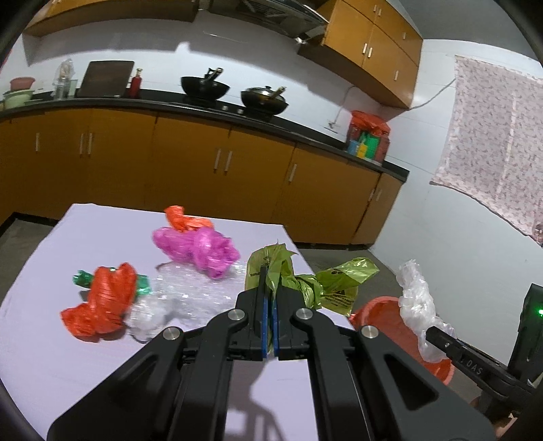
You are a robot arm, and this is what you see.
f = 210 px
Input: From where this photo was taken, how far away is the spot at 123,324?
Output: 17.7cm
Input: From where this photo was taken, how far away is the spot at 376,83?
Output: 129.9cm
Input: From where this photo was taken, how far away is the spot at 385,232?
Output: 171.5cm
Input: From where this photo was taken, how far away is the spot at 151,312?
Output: 19.2cm
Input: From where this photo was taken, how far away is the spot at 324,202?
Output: 136.6cm
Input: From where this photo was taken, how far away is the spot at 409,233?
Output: 149.2cm
